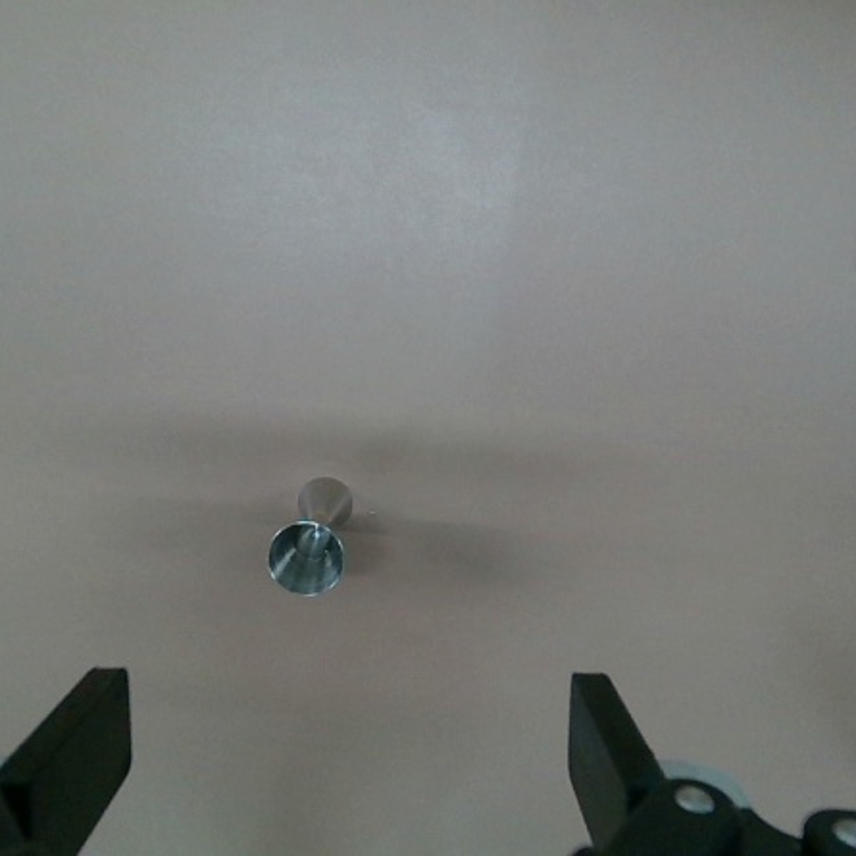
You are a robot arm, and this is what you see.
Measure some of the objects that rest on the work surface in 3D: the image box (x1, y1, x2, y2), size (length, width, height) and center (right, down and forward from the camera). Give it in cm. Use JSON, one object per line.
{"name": "silver metal jigger", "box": [269, 477, 352, 596], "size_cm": [4.5, 4.5, 11.3], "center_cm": [-7.6, 7.1, 51.4]}

